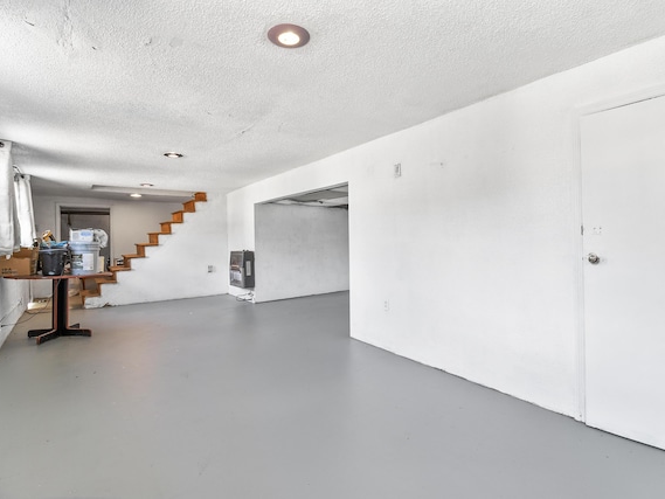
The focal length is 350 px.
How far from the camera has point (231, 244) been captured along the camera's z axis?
7.13 meters

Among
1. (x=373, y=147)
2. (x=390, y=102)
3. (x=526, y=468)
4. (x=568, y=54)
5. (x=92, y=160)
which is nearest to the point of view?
(x=526, y=468)

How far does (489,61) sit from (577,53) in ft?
1.56

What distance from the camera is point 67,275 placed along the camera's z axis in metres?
3.95

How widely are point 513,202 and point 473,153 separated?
51 centimetres

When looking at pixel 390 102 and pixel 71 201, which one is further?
pixel 71 201

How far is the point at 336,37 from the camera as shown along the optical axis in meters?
1.78

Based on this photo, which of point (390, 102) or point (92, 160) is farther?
point (92, 160)

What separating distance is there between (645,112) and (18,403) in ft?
14.0

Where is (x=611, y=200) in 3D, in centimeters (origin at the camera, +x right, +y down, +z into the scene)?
(159, -28, 201)

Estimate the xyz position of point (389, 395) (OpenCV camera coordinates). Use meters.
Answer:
(0.41, 1.04, 2.49)

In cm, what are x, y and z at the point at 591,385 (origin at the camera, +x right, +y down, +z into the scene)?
(153, 80, 208)

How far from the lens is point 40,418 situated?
7.12ft

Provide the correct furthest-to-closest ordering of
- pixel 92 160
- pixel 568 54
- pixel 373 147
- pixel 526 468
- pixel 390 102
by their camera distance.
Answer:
pixel 92 160, pixel 373 147, pixel 390 102, pixel 568 54, pixel 526 468

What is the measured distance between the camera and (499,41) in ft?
6.08

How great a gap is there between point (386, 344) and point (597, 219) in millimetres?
2116

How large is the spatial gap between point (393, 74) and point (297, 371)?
2364 mm

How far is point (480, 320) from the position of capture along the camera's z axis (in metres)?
2.67

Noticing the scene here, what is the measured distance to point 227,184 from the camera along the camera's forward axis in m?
6.12

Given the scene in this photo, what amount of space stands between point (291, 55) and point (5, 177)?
3261mm

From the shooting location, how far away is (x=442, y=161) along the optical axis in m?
2.94

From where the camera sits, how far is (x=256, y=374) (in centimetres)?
289
